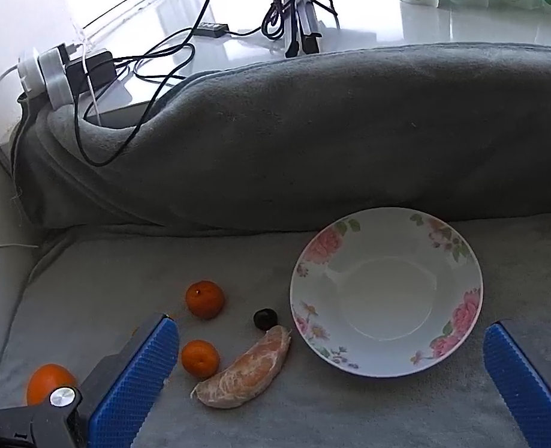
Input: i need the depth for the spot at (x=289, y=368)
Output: In this image, the depth of the spot at (x=289, y=368) is roughly 32.9 cm.
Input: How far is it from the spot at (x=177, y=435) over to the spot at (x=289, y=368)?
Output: The distance separating the spot at (x=177, y=435) and the spot at (x=289, y=368) is roughly 13.3 cm.
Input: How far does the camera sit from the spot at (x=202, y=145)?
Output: Relative to the camera, the spot at (x=202, y=145) sits at a depth of 33.1 cm.
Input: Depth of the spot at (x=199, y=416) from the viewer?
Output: The camera sees the spot at (x=199, y=416) at a depth of 31.8 cm.
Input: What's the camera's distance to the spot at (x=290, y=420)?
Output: From the lens, the spot at (x=290, y=420) is about 29.6 cm away.
